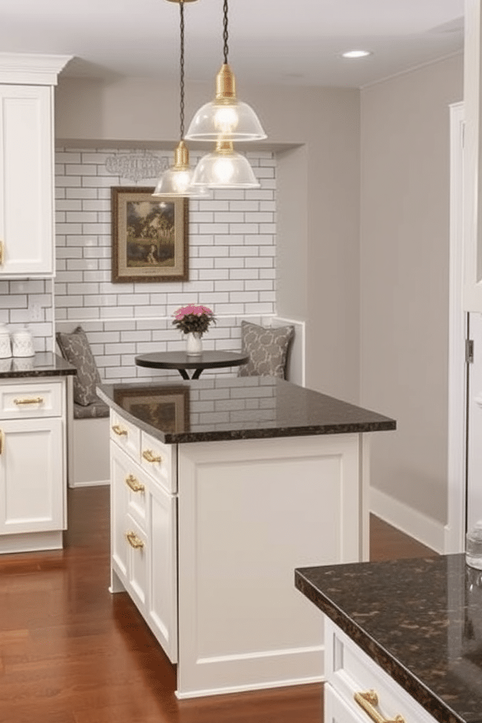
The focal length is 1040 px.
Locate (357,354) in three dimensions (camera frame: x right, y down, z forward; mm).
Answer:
(722, -45, 6476)

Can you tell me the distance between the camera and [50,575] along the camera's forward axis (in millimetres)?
4980

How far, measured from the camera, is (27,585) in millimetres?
4829

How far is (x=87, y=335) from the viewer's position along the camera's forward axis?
6894 millimetres

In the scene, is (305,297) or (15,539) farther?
(305,297)

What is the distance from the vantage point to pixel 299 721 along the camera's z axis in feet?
11.2

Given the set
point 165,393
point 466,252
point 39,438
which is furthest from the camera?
point 39,438

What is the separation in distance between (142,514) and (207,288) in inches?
132

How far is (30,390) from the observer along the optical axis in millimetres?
5263

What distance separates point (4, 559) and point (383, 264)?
270 centimetres

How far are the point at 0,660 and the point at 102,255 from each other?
349cm

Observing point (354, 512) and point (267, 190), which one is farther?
point (267, 190)

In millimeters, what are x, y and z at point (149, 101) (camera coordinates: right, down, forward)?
(-530, -1515, 6004)

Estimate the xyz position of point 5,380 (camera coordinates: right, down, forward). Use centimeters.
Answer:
(-118, 10, 520)

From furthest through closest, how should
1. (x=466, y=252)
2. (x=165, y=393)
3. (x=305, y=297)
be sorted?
1. (x=305, y=297)
2. (x=165, y=393)
3. (x=466, y=252)

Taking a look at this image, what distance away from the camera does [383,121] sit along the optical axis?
19.8 ft

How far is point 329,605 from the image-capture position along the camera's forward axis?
6.22 feet

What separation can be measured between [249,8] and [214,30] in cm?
45

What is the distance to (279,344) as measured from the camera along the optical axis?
660 centimetres

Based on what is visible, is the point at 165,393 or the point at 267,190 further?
the point at 267,190

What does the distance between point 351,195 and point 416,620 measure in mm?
4836

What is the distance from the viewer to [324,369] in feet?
21.1

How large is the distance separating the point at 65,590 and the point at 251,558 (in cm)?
149
